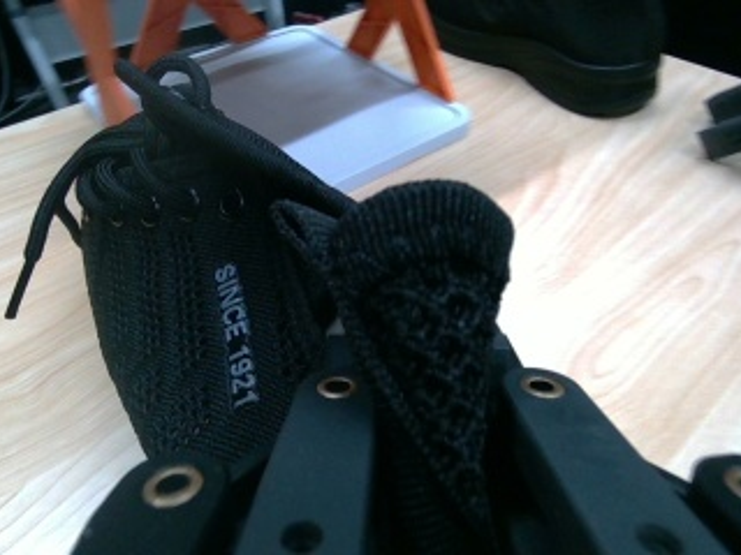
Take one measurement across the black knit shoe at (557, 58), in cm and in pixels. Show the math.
True size: about 16.7 cm
Endpoints: (468, 58), (658, 58)
Size in pixels = 658 - 468 = 190 px
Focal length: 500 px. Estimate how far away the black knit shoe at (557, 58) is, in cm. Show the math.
Depth = focal length * true size / size in pixels = 500 * 16.7 / 190 = 43.9 cm
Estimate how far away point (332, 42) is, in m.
0.505
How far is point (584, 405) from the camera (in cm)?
7.3
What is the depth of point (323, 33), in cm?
52.0
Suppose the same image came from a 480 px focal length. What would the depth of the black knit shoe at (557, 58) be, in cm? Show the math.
Depth = focal length * true size / size in pixels = 480 * 16.7 / 190 = 42.2 cm
